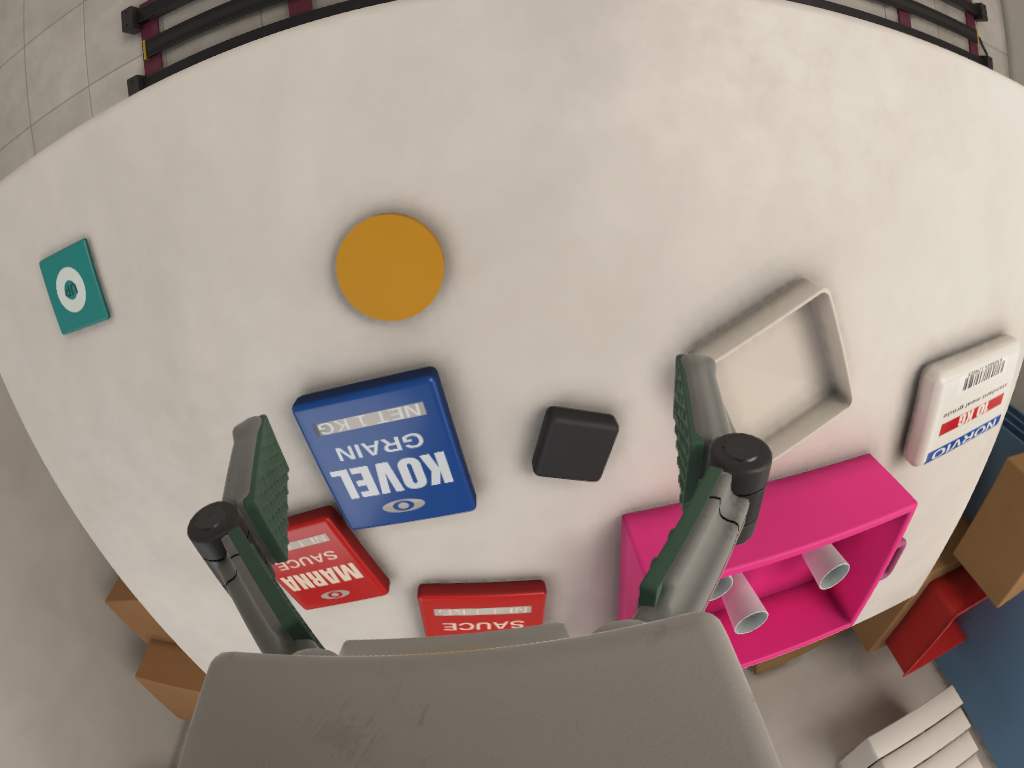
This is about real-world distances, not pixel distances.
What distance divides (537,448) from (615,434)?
85 millimetres

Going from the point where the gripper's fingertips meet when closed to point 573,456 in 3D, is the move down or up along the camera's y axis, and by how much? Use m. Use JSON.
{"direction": "down", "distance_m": 0.067}

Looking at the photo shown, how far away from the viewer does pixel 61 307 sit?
0.39m

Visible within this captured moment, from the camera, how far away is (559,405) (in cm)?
51.0

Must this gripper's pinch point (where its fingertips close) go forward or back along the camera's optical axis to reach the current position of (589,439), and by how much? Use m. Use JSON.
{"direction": "forward", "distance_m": 0.339}

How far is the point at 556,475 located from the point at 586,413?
76 mm

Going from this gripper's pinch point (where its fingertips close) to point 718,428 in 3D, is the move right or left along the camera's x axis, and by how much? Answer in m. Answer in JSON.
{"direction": "right", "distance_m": 0.066}

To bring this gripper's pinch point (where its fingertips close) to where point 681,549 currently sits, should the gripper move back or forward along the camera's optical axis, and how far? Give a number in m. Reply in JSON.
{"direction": "back", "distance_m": 0.075}

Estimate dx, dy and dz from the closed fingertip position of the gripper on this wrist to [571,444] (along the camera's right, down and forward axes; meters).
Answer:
(0.076, 0.053, 0.340)

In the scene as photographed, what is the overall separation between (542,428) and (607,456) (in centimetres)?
7.8

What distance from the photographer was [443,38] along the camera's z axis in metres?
0.34

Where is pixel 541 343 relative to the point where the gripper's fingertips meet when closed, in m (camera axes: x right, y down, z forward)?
(0.043, -0.051, 0.318)

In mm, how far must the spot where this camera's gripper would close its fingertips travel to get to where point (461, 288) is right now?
305

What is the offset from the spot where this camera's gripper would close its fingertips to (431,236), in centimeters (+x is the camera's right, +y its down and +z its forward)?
(-5.7, -14.0, 24.5)

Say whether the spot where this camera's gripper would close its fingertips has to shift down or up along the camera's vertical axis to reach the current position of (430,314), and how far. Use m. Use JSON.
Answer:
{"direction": "up", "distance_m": 0.077}

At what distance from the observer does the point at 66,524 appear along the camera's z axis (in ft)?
4.20

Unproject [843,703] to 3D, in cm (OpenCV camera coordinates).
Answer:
(142.0, 136.8, 137.8)

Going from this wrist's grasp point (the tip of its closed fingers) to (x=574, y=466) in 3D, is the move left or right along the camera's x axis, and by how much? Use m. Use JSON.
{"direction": "right", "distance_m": 0.082}

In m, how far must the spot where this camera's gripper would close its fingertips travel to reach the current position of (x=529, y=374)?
0.34

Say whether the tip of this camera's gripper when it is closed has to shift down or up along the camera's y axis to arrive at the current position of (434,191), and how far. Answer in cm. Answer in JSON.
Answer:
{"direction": "up", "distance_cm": 18.2}
